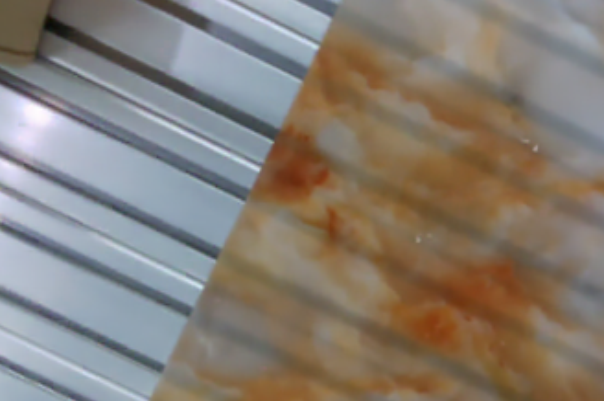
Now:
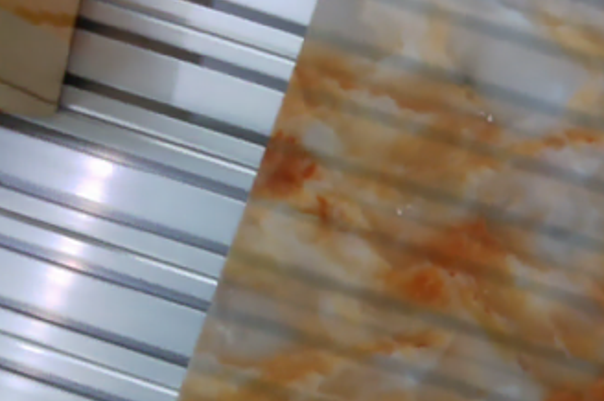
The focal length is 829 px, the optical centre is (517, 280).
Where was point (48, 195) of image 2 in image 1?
[19, 157]
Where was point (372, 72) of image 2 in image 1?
[407, 73]
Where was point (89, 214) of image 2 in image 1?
[61, 184]
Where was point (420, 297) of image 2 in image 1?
[429, 337]
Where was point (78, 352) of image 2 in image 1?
[30, 335]
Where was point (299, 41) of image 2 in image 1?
[326, 21]
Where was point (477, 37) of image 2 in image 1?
[535, 50]
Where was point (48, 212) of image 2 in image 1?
[12, 175]
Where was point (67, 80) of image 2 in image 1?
[48, 25]
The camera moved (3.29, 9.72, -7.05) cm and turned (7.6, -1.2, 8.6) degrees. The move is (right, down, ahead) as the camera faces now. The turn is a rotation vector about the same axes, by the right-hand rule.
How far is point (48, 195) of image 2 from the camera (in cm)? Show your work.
Same point in image 1: (19, 157)
Lens distortion: small
Without the rotation = (19, 157) rotated by (-7.6, 1.2, -8.6) degrees = (40, 341)
Disparity in y = 341 - 195 = 146 px
Pixels from centre = 341 - 280 = 61 px
Depth = (focal length * move down - pixels from centre * move ahead) / disparity = (829 * 9.72 - 61 * (-7.05)) / 146 = (8057.88 - (-430.05)) / 146 = 8487.93 / 146 = 58.1 cm
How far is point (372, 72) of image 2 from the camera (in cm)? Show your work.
Same point in image 1: (407, 73)
Lens distortion: small
Without the rotation = (407, 73) rotated by (-7.6, 1.2, -8.6) degrees = (406, 204)
Disparity in y = 204 - 72 = 132 px
Pixels from centre = 204 - 280 = -76 px
Depth = (focal length * move down - pixels from centre * move ahead) / disparity = (829 * 9.72 - (-76) * (-7.05)) / 132 = (8057.88 - 535.8) / 132 = 7522.08 / 132 = 57.0 cm
